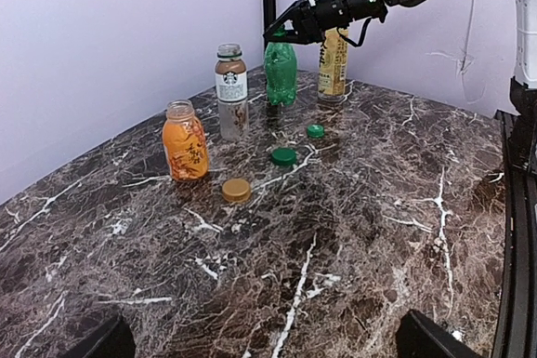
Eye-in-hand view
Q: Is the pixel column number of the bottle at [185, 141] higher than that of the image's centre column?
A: no
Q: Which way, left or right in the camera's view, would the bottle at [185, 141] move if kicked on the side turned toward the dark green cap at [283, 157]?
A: left
